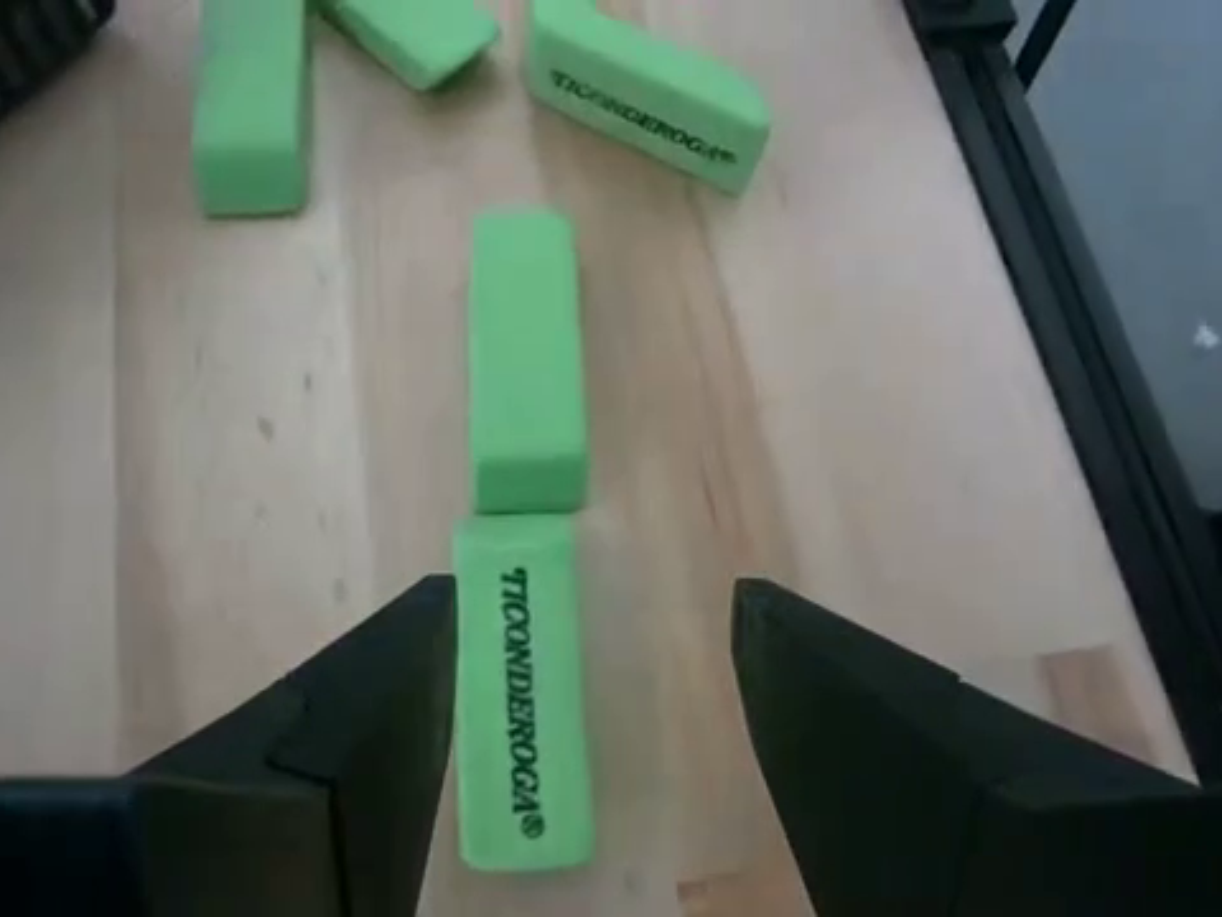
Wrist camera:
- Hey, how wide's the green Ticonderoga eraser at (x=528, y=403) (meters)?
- 0.021 meters
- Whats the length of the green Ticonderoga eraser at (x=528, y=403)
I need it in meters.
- That's around 0.060 meters.
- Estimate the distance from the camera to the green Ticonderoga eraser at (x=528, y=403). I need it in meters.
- 0.151 meters.
